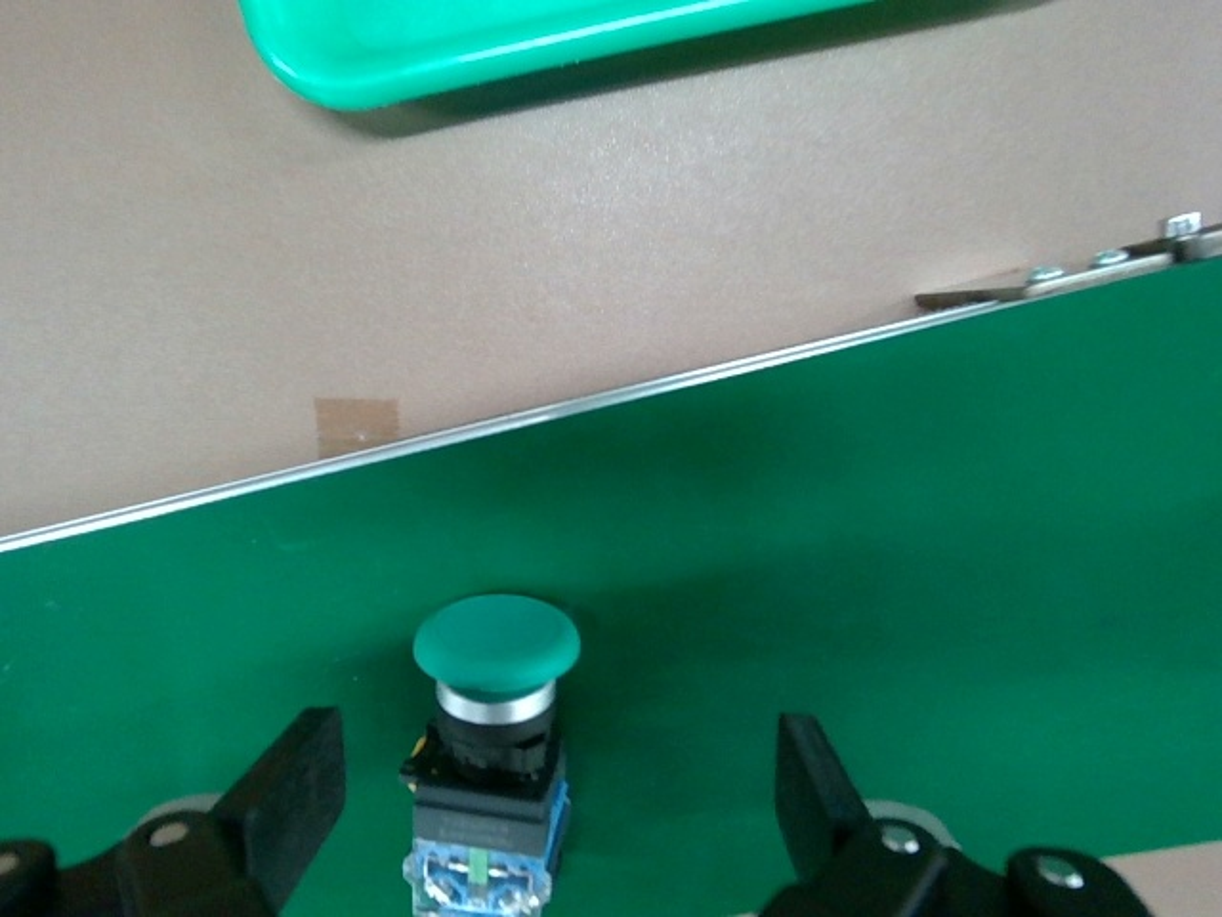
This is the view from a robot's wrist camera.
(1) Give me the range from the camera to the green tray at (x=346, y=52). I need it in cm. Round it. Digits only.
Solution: 22
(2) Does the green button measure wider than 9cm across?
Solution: No.
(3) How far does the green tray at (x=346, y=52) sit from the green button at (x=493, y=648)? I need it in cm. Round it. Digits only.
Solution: 18
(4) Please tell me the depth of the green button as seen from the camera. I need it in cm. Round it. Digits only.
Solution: 17
